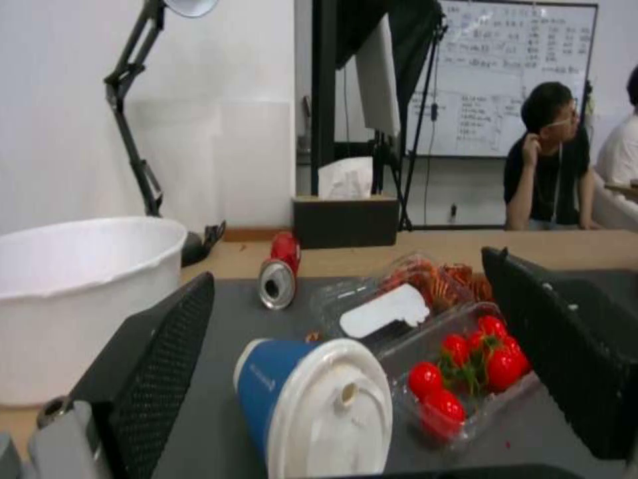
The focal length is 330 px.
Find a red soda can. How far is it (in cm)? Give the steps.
Location: (278, 275)
Endpoints: (261, 267), (296, 272)
Size in pixels = √((296 − 261)² + (272 − 267)²) = 35 px
Real size ≈ 4.9 cm
Distance = focal length × real size / size in pixels = 330 × 4.9 / 35 = 46.2 cm
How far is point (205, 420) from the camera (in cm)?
28.4
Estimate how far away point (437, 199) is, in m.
2.943
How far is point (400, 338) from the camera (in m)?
0.360
